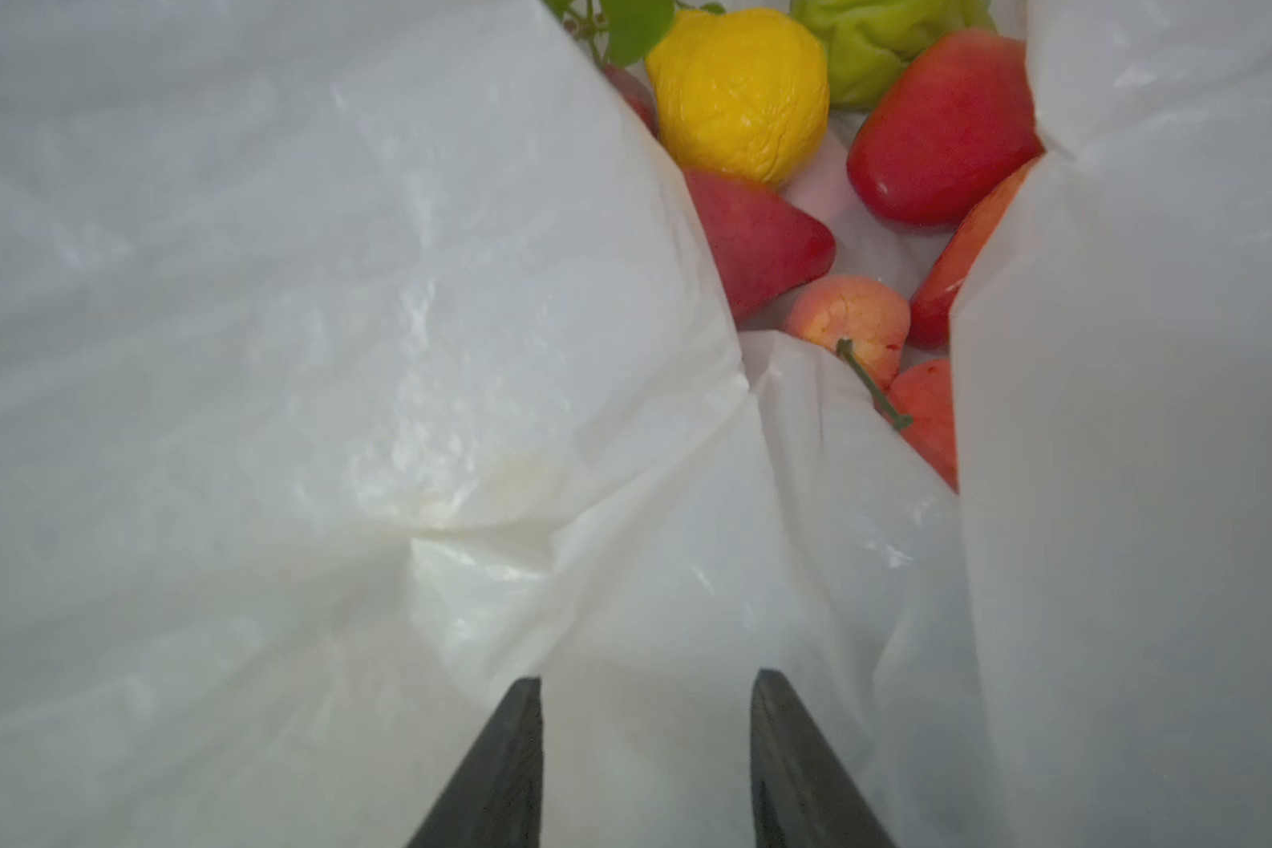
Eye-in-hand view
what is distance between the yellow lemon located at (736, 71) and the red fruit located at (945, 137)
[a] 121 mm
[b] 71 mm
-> [b]
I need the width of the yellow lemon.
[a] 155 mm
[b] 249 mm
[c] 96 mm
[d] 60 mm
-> [d]
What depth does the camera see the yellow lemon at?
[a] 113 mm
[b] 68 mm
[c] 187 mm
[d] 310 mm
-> [c]
